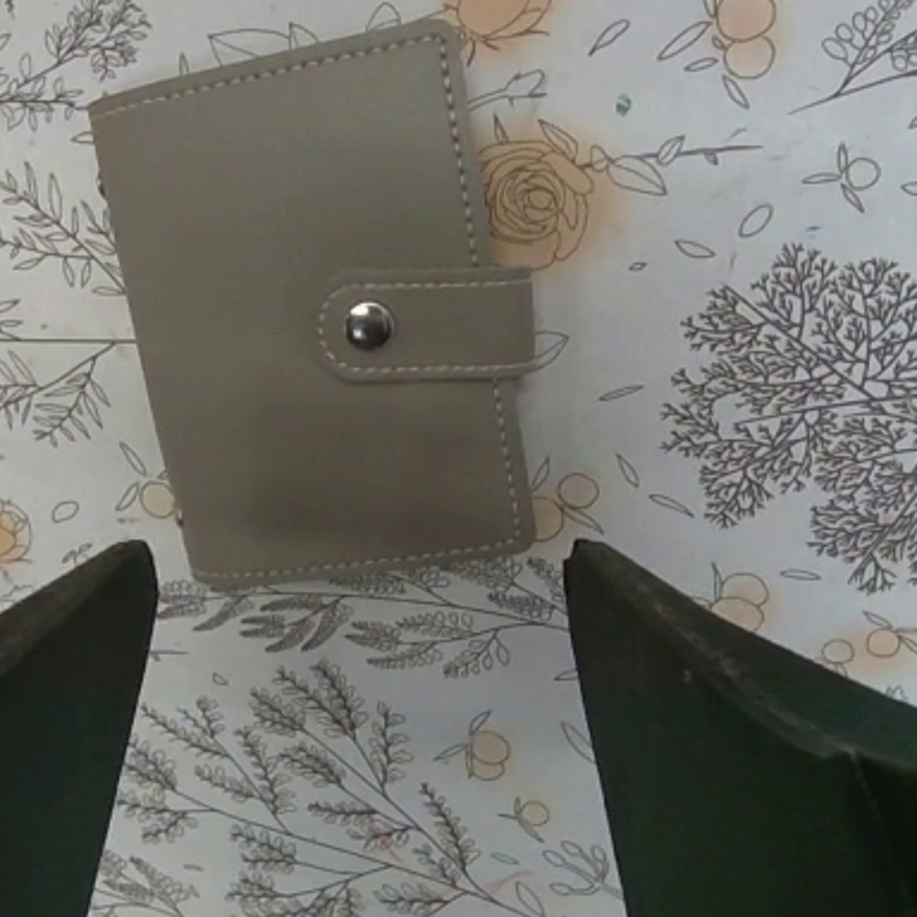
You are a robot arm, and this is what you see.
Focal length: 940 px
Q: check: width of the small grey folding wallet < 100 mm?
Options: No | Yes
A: Yes
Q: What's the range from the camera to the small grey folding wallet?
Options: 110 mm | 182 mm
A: 182 mm
